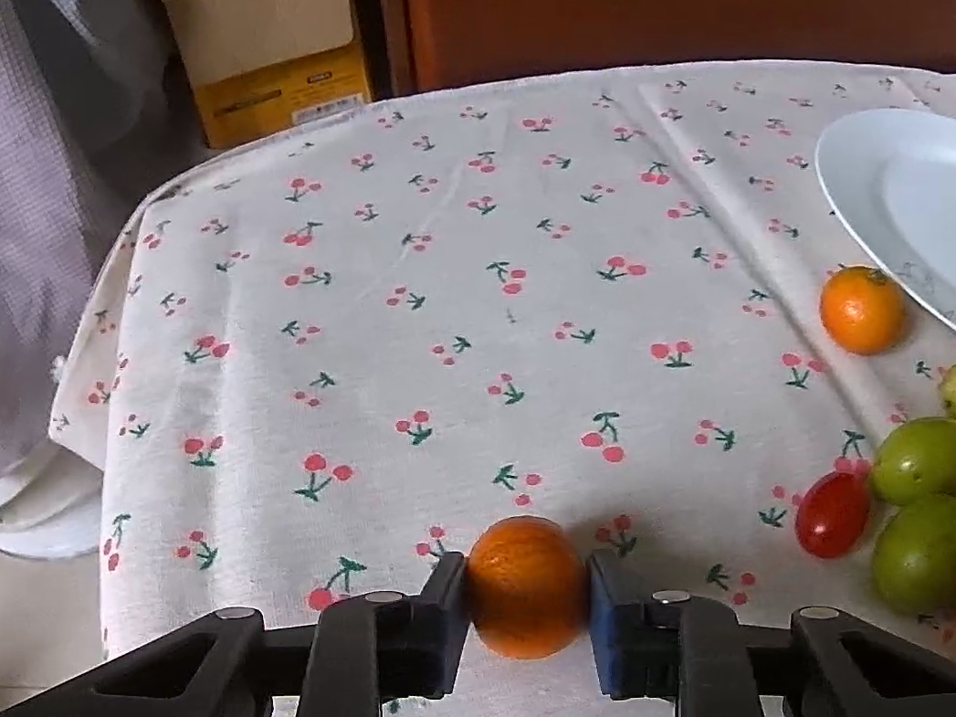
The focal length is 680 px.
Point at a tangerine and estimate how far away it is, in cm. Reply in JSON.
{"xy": [526, 585], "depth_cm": 13.2}
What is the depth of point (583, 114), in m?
0.318
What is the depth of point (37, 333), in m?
0.383
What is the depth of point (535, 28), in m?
0.319
